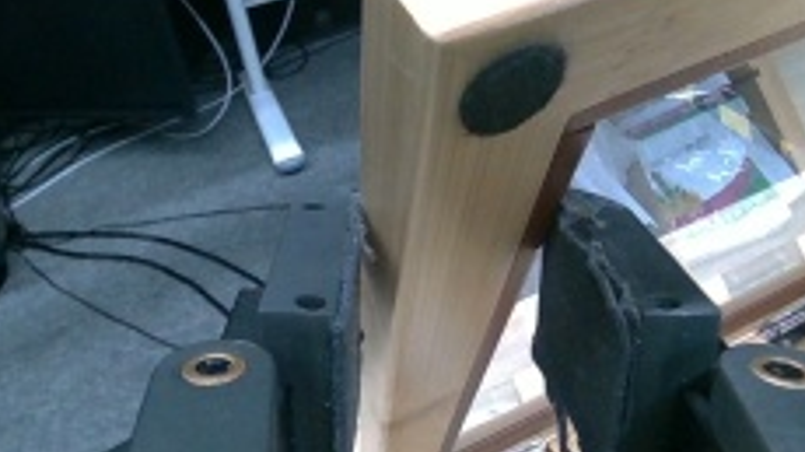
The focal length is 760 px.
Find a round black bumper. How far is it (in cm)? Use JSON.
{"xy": [512, 82], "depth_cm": 7.7}
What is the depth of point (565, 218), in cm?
10.1
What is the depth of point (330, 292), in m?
0.082
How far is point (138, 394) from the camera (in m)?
1.248
